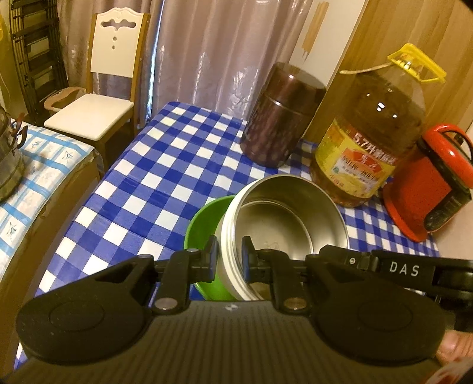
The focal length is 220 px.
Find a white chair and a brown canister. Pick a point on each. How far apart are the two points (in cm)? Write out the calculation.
White chair: at (93, 115), depth ~ 91.1 cm
Brown canister: at (280, 115), depth ~ 37.0 cm
Offset in the image plane ~ 81.1 cm
Depth offset = 91.1 - 37.0 = 54.1 cm
Total distance = sqrt(offset in the image plane**2 + depth offset**2) = sqrt(81.1**2 + 54.1**2) = 97.5 cm
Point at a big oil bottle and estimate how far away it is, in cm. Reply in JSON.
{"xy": [369, 139], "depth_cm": 31.4}
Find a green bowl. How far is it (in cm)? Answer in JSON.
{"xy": [204, 224], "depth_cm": 24.5}
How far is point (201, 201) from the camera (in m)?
0.342
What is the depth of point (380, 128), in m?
0.296
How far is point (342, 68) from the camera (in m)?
0.384
